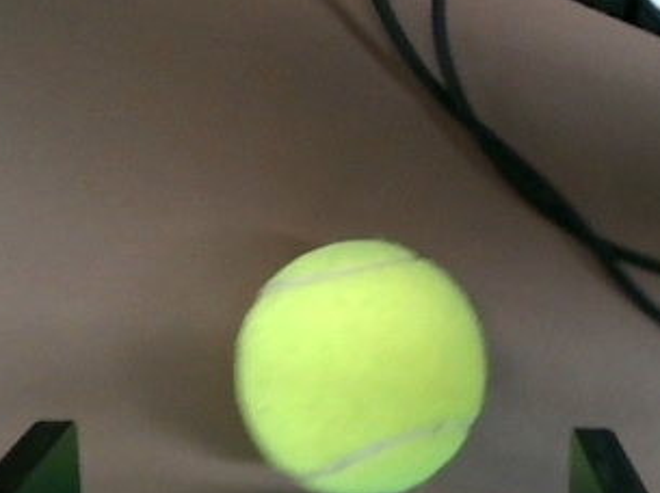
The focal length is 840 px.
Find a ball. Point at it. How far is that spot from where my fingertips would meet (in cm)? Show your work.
Where the fingertips would meet: at (331, 446), depth ≈ 16.4 cm
Ball: at (362, 366), depth ≈ 20.5 cm
Ahead = object depth − fingertip depth = 20.5 − 16.4 = 4.1 cm
Right of the fingertips ≈ 0.5 cm
Down from the fingertips ≈ -0.5 cm
Distance = √(ahead² + right² + down²) = √(4.1² + 0.5² + (-0.5)²) = 4.2 cm
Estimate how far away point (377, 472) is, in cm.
20.3
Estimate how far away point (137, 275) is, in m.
0.240
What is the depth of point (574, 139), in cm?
29.7
